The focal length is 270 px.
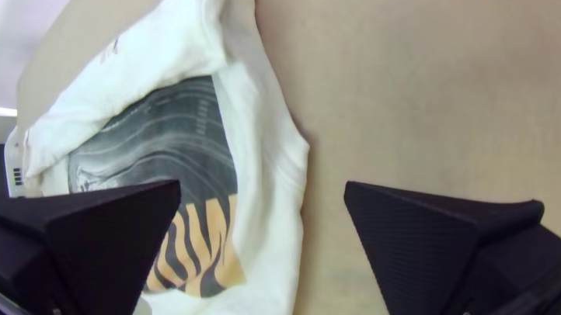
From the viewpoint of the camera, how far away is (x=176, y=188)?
103 mm

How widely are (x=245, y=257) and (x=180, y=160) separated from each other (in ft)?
0.371

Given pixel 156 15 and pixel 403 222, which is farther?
pixel 156 15

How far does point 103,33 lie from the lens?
0.299m

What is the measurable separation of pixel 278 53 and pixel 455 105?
0.149 m

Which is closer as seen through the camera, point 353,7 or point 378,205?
point 378,205

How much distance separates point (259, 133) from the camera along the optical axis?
0.215 meters

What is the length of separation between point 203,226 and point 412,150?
0.202m

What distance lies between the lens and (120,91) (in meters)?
0.256

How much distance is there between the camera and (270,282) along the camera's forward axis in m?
0.224

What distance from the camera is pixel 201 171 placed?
246 millimetres

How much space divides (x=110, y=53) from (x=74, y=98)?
0.116 metres

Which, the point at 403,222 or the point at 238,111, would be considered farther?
the point at 238,111

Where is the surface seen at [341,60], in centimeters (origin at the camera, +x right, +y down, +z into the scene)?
(4.8, -7.4, 19.3)

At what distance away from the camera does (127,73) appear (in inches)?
9.64

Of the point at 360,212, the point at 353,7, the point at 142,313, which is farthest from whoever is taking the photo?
the point at 142,313

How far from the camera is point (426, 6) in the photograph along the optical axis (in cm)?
16.1

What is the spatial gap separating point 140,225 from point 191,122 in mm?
183

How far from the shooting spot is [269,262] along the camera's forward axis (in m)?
0.222

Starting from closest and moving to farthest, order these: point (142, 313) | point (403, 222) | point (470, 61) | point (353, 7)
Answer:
1. point (403, 222)
2. point (470, 61)
3. point (353, 7)
4. point (142, 313)

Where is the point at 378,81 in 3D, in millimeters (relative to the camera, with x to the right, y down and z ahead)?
(74, -55, 185)

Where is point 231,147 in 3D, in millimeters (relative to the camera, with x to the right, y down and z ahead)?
(-43, -8, 229)

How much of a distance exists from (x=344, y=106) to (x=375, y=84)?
2.9 centimetres
